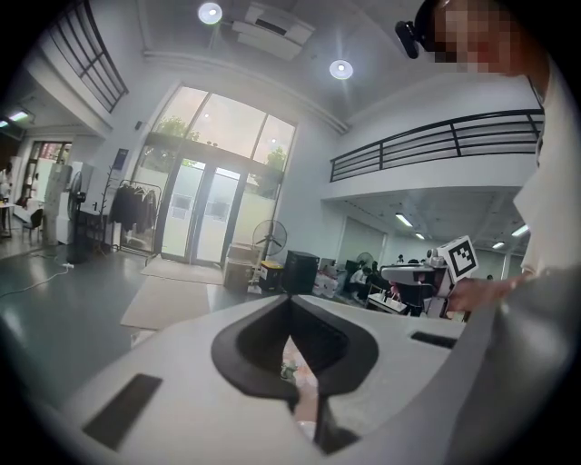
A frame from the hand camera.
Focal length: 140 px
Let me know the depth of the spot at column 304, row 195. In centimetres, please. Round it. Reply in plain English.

The spot at column 304, row 195 appears at a camera distance of 356 centimetres.

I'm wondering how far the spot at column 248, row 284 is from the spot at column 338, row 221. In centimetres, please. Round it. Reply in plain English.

As the crow flies, the spot at column 338, row 221 to the spot at column 248, row 284 is 317 centimetres.

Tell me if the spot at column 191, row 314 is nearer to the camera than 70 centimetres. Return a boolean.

False

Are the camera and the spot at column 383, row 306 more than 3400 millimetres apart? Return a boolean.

False

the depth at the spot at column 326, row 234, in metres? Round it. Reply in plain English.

From the viewpoint of this photo, the spot at column 326, row 234 is 3.95 metres away.

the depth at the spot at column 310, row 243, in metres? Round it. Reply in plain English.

Along the camera's viewing axis, the spot at column 310, row 243 is 3.71 metres out.

